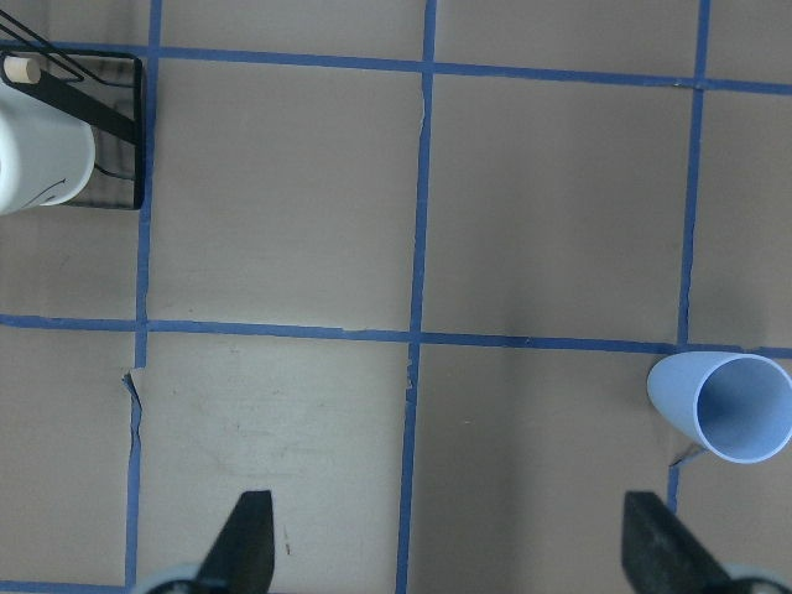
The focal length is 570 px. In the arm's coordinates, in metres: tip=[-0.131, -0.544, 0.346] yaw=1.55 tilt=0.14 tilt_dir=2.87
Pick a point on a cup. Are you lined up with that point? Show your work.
Cup: pixel (727, 399)
Where the gripper would land: (403, 374)
Offset right in the picture ≈ 0.277 m
Offset up in the picture ≈ -0.026 m
Picture right, in the arm's axes = (cos(yaw), sin(yaw)) = (cos(1.55), sin(1.55)) = (0.021, 1.000)
Picture up, in the arm's axes = (-sin(yaw), cos(yaw)) = (-1.000, 0.021)
Move = offset right × picture right + offset up × picture up = 0.277 × (0.021, 1.000) + (-0.026) × (-1.000, 0.021) = (0.032, 0.276) m
Target = tip + move = (-0.131, -0.544) + (0.032, 0.276) = (-0.099, -0.268) m
Length of the move = √(0.032² + 0.276²) = 0.278 m
Lined up (within 0.02 m)? 0.278 ≥ 0.02, so no
